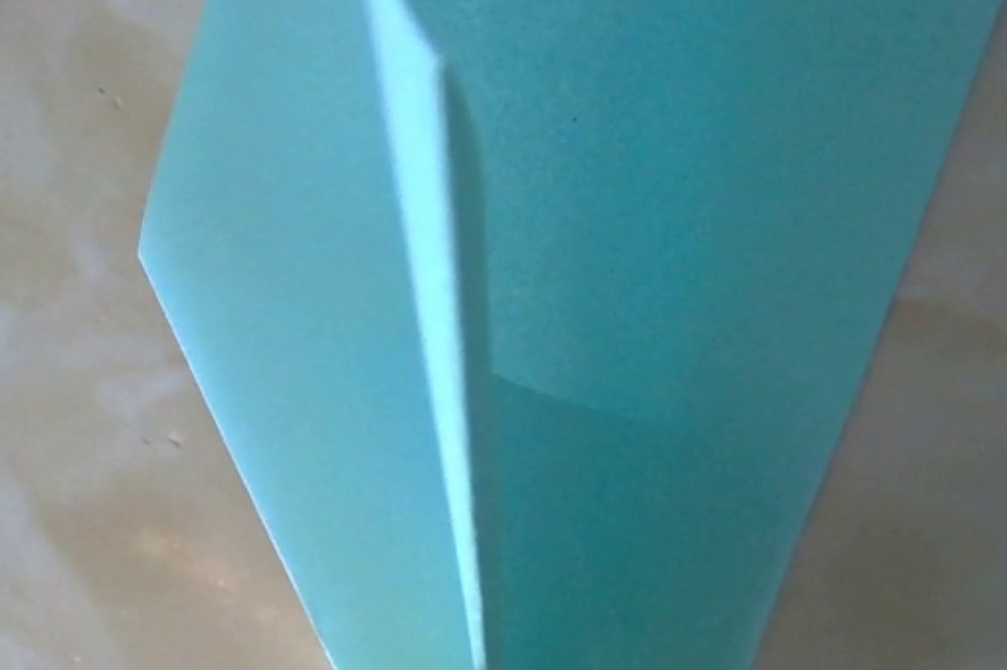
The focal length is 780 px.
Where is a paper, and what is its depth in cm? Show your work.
Pixel: (525, 257)
Opposite edges: (162, 303), (863, 370)
Size in pixels = sqrt((863 - 162)**2 + (370 - 303)**2) = 704 px
Physical size ~ 9.4 cm
Depth = focal length * physical size / size in pixels = 780 * 9.4 / 704 = 10.4 cm
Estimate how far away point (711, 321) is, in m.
0.09
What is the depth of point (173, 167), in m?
0.11
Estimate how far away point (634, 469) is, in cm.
9.7
